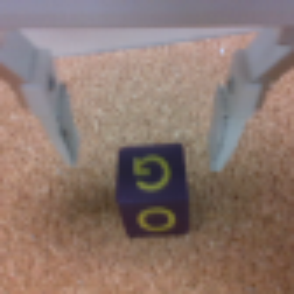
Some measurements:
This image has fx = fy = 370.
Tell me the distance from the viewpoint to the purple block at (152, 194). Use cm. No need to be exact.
About 18 cm from the camera.
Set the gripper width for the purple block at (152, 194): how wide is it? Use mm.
It measures about 32 mm.
